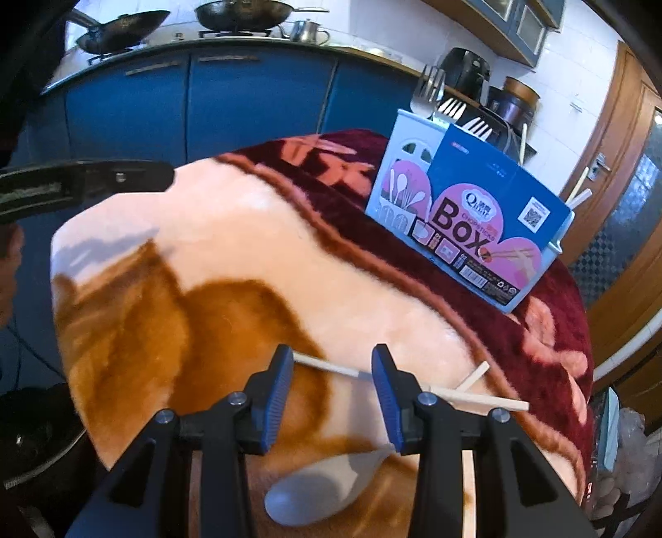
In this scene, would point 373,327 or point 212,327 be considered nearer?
point 212,327

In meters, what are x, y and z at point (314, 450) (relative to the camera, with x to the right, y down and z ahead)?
(-0.008, 0.080, 0.106)

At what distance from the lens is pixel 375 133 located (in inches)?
19.43

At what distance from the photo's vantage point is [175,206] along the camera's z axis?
0.198 meters

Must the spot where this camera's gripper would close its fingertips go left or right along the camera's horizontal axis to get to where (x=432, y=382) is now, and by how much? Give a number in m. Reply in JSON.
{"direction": "right", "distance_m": 0.063}

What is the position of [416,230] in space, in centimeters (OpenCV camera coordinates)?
(7.9, -5.2, 22.3)

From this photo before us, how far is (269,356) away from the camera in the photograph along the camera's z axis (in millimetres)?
134

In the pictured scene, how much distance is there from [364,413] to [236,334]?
84 mm

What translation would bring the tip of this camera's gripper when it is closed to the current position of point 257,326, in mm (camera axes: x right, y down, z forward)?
(-45, -13, 15)

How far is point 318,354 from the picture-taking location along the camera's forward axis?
14.2 centimetres

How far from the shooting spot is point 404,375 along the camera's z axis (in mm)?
93

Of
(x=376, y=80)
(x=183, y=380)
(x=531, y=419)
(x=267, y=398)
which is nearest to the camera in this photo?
(x=267, y=398)

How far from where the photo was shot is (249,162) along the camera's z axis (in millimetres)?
277

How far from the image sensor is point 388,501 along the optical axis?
0.301 feet

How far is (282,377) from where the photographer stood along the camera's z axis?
0.099 meters

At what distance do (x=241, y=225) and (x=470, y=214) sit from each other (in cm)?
19.0

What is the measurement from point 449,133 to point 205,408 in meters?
0.252

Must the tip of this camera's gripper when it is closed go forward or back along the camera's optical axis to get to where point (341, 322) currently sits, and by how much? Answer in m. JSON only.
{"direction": "forward", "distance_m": 0.030}

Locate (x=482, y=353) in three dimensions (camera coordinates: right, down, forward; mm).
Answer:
(116, 51, 166)

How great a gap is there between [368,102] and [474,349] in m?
0.751

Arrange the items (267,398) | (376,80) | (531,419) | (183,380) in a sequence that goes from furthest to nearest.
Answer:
(376,80), (531,419), (183,380), (267,398)

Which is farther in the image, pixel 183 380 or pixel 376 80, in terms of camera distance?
pixel 376 80

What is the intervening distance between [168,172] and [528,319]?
0.362 m

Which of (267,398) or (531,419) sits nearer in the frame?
(267,398)

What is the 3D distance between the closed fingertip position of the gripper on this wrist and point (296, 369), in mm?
22

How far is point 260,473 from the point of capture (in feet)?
0.303

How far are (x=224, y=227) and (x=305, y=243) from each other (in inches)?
2.70
